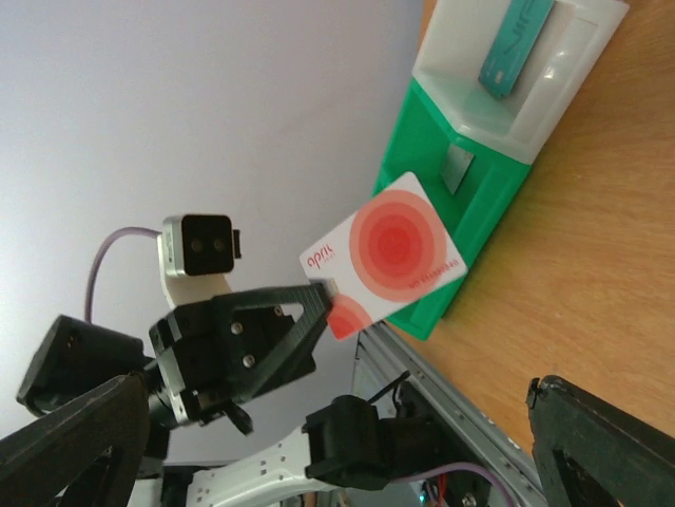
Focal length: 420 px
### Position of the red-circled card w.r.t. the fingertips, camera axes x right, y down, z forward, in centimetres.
[2.8, -3.3, 10.7]

